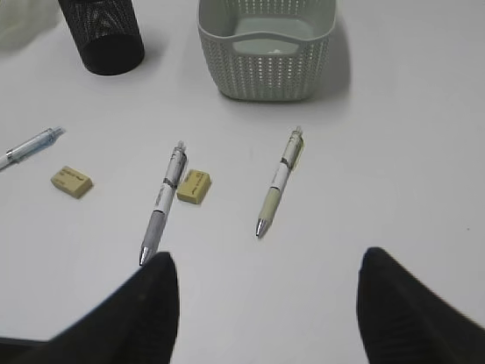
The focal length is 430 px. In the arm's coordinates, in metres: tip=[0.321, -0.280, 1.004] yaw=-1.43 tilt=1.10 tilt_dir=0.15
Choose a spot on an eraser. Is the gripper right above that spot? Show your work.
Eraser: pixel (67, 180)
Where the gripper would land: below the image
Offset right in the image ≈ -0.194 m
Offset up in the image ≈ 0.218 m
Image right, in the arm's axes = (cos(yaw), sin(yaw)) = (cos(-1.43), sin(-1.43)) = (0.140, -0.990)
Image up, in the arm's axes = (-sin(yaw), cos(yaw)) = (0.990, 0.140)
Move = offset right · image right + offset up · image up = -0.194 · (0.140, -0.990) + 0.218 · (0.990, 0.140) = (0.189, 0.223) m
New position = tip + move = (0.321, -0.280) + (0.189, 0.223) = (0.510, -0.057) m
Length of the move = √(0.189² + 0.223²) = 0.292 m
Lined up (within 0.02 m)? 0.292 ≥ 0.02, so no
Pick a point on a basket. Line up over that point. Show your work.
Basket: pixel (266, 47)
Where the gripper would land: below the image
Offset right in the image ≈ 0.000 m
Offset up in the image ≈ 0.357 m
Image right, in the arm's axes = (cos(yaw), sin(yaw)) = (cos(-1.43), sin(-1.43)) = (0.140, -0.990)
Image up, in the arm's axes = (-sin(yaw), cos(yaw)) = (0.990, 0.140)
Move = offset right · image right + offset up · image up = 0.000 · (0.140, -0.990) + 0.357 · (0.990, 0.140) = (0.353, 0.050) m
New position = tip + move = (0.321, -0.280) + (0.353, 0.050) = (0.674, -0.230) m
Length of the move = √(0.353² + 0.050²) = 0.357 m
Lined up before moving (within 0.02 m)? 0.357 ≥ 0.02, so no
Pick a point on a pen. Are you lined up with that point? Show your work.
Pen: pixel (295, 145)
Where the gripper would land: below the image
Offset right in the image ≈ 0.027 m
Offset up in the image ≈ 0.262 m
Image right, in the arm's axes = (cos(yaw), sin(yaw)) = (cos(-1.43), sin(-1.43)) = (0.140, -0.990)
Image up, in the arm's axes = (-sin(yaw), cos(yaw)) = (0.990, 0.140)
Move = offset right · image right + offset up · image up = 0.027 · (0.140, -0.990) + 0.262 · (0.990, 0.140) = (0.263, 0.010) m
New position = tip + move = (0.321, -0.280) + (0.263, 0.010) = (0.584, -0.270) m
Length of the move = √(0.263² + 0.010²) = 0.263 m
Lined up (within 0.02 m)? 0.263 ≥ 0.02, so no
